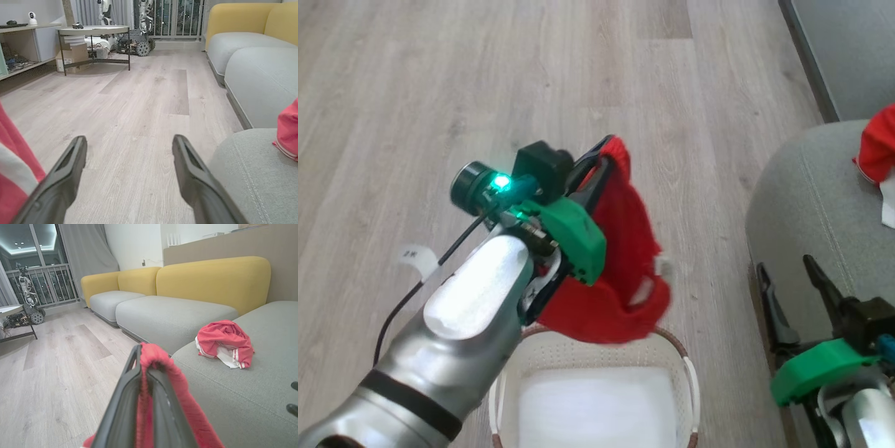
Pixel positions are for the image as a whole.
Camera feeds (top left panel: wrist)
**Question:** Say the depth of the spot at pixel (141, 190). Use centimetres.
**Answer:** Somewhere near 81.6 centimetres.

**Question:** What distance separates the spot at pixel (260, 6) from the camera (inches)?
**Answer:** Roughly 101.4 inches from the viewpoint.

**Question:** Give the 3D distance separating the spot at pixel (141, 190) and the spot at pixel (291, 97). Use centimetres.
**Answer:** Just about 61.7 centimetres.

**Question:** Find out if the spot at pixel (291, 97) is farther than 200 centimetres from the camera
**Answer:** no

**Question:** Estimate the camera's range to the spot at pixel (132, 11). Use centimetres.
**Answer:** 360.7 centimetres.

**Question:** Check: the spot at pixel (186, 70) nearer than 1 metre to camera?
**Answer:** no

